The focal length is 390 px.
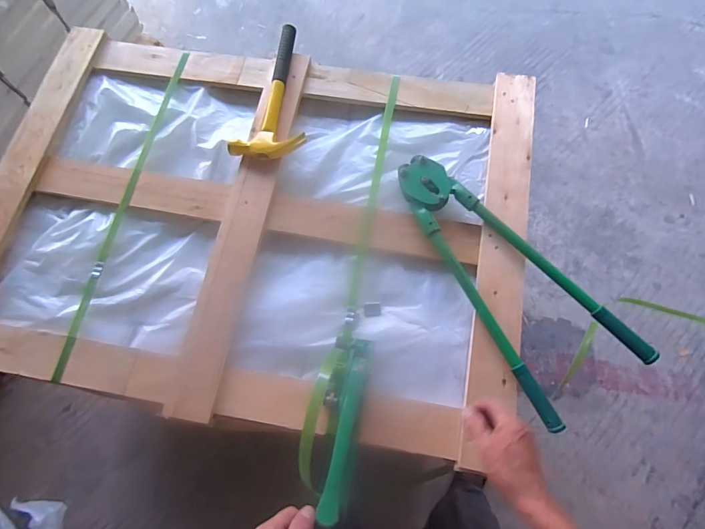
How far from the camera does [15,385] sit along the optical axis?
1.459 meters

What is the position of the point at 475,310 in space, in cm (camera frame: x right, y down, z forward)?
(21.1, 7.8, 67.4)

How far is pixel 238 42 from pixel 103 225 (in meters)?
1.657

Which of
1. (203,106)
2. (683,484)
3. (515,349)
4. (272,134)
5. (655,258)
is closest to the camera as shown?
(515,349)

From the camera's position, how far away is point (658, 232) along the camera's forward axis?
1614mm

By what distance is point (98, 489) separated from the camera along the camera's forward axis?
4.492 feet

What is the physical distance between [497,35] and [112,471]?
262.9 cm

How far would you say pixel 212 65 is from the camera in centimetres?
87.9

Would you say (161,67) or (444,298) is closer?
(444,298)

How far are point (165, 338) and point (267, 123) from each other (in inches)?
17.97

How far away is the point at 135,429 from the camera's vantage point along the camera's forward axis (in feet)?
4.651

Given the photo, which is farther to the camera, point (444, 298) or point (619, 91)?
point (619, 91)

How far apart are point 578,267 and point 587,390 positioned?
45.7 centimetres

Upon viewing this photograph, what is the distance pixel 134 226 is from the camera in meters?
0.777

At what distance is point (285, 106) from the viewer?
2.673 ft

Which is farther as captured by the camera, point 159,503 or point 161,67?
point 159,503

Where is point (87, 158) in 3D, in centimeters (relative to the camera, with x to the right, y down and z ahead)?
(-55.6, -22.2, 82.4)

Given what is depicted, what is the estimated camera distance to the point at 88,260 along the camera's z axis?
2.474ft

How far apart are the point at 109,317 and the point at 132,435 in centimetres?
92.9

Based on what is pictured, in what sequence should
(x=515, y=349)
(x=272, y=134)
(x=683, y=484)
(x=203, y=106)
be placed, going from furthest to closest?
1. (x=683, y=484)
2. (x=203, y=106)
3. (x=272, y=134)
4. (x=515, y=349)

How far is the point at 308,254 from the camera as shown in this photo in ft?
2.475

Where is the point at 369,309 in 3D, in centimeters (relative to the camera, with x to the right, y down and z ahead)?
(3.1, 8.2, 71.3)

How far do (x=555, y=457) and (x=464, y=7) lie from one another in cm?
226.1
